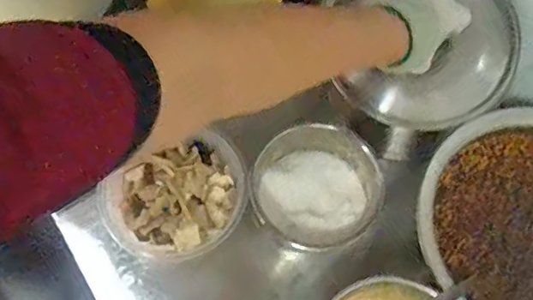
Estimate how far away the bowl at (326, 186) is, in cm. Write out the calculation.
Opposite edges: (250, 186), (385, 187)
Physical span ≈ 16.8 cm
Span in pixels = √((385 - 250)² + (187 - 186)²) = 135 px
Focal length ≈ 520 px
Depth = focal length · physical span / span in pixels = 520 · 16.8 / 135 = 64.7 cm
